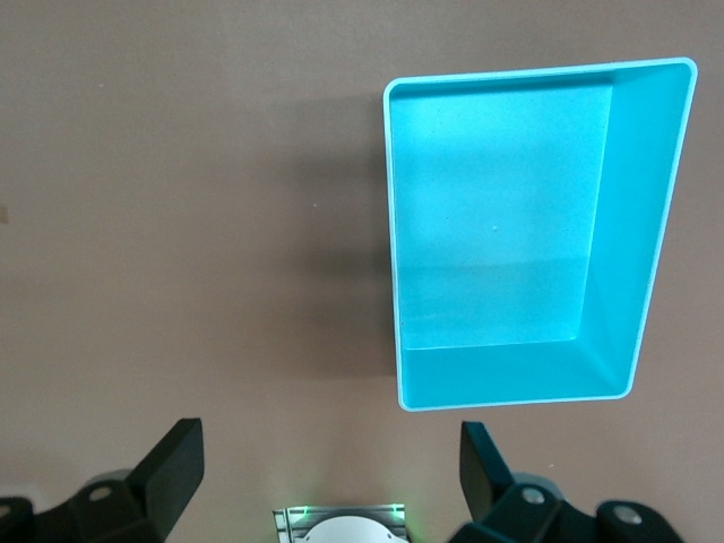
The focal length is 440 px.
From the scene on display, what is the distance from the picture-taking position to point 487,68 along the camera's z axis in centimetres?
42.0

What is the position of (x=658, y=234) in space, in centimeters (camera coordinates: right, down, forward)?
(25.7, -3.4, 37.9)

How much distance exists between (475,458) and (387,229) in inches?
14.60

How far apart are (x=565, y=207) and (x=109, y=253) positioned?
1.677 feet

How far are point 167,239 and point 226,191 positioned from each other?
0.296 feet

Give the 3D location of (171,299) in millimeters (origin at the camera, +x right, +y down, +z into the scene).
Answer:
(-229, 31, 517)

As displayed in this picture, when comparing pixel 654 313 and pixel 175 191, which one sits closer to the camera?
pixel 175 191

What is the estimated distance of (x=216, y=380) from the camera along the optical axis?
1.846 feet

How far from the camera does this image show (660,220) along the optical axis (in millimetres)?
376

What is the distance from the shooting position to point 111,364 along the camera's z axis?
554mm

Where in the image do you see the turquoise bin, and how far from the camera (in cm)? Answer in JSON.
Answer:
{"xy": [636, 226], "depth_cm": 40.7}

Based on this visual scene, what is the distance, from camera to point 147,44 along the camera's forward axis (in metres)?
0.412

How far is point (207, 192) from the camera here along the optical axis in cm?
46.8

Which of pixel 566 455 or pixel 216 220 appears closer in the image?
pixel 216 220

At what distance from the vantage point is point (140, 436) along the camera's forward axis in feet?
1.970

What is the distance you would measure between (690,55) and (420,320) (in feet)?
1.239

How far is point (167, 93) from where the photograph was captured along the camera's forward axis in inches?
16.89

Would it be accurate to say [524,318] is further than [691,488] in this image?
No
